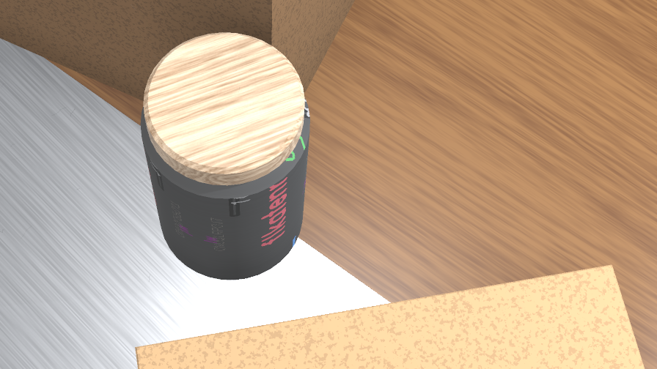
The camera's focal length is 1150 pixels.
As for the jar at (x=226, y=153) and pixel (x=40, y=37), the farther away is pixel (x=40, y=37).
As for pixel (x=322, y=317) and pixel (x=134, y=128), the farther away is pixel (x=134, y=128).
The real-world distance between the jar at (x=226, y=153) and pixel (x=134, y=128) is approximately 16 cm.
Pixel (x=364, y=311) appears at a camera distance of 52 cm.
